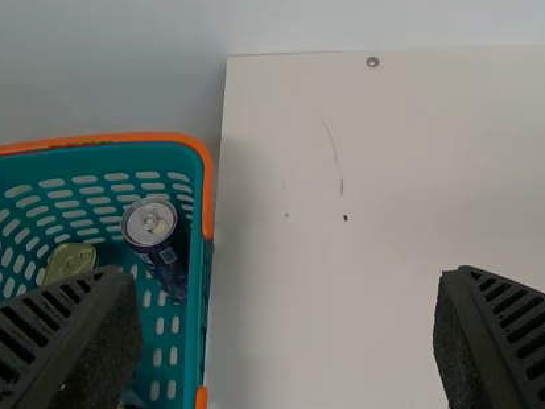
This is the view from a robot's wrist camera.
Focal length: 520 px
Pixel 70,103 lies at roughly 69.3 centimeters from the camera.
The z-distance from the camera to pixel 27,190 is 56.3 centimeters.
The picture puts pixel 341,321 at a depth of 44.6 centimeters.
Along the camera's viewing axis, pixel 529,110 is 53.7 centimeters out.
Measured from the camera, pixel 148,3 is 56.4 centimeters away.
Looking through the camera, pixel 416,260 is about 46.6 centimeters away.
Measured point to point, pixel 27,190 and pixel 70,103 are 17.4 centimeters apart.
